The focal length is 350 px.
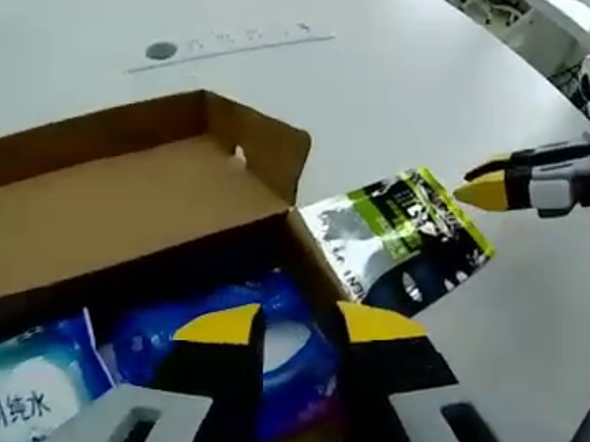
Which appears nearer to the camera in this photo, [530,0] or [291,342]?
[291,342]

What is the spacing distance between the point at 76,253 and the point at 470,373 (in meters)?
0.27

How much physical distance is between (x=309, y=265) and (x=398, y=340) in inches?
3.19

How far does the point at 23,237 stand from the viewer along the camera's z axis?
0.16m

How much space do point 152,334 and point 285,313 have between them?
70 millimetres

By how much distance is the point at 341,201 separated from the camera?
0.966 feet

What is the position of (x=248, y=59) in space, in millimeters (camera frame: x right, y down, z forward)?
(-56, -191, 382)

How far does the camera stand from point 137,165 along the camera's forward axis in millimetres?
238

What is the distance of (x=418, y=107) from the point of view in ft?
1.27

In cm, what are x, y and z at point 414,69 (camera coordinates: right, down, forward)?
(17.2, -20.8, 43.7)

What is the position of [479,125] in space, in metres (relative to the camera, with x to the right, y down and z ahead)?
(0.240, -0.115, 0.394)

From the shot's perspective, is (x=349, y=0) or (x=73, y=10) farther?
(x=349, y=0)

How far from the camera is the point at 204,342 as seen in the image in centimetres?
9.1

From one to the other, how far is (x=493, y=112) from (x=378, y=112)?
0.648ft

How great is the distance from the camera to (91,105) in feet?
0.99

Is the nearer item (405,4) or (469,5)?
(405,4)

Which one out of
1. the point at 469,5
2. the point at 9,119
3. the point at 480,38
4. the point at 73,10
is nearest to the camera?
the point at 9,119

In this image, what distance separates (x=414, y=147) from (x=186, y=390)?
336 mm

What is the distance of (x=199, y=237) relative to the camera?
0.517 ft

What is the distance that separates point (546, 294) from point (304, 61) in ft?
1.27

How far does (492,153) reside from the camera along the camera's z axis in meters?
0.37

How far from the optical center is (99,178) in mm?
223

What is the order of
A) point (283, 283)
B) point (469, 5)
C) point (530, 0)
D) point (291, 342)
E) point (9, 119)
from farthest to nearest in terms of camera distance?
point (469, 5)
point (530, 0)
point (9, 119)
point (283, 283)
point (291, 342)
